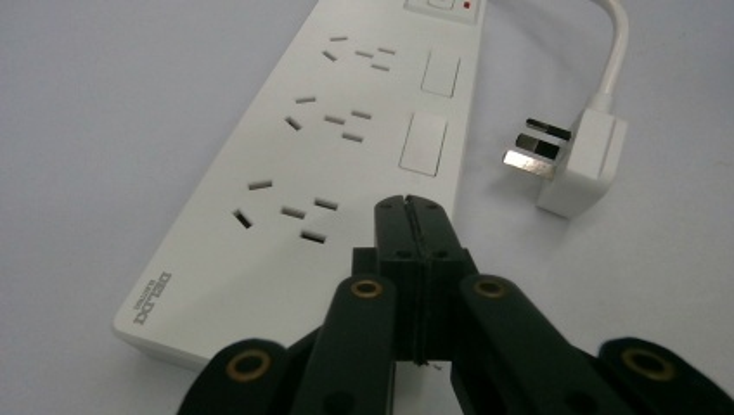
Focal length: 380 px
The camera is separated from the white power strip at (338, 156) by 13.5 cm.
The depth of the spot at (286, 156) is 13.3 cm.
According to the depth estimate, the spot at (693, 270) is 15.1 cm from the camera.
